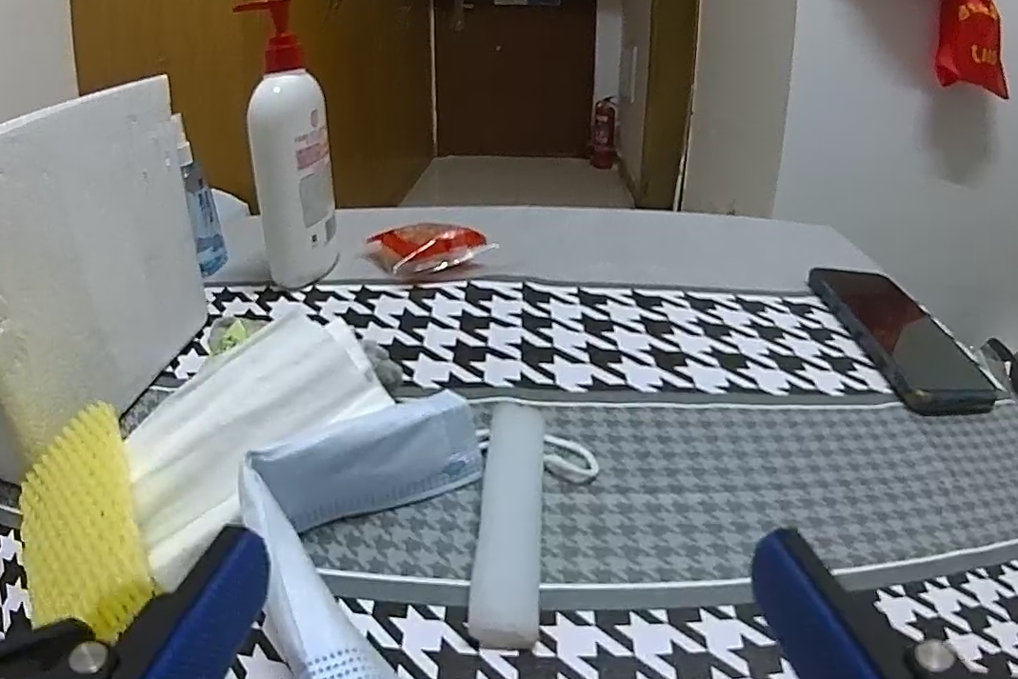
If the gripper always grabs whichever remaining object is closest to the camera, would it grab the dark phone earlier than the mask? No
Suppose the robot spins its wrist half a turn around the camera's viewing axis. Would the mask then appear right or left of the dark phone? Right
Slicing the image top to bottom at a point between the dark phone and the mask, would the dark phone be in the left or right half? Right
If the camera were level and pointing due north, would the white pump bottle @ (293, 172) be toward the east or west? West
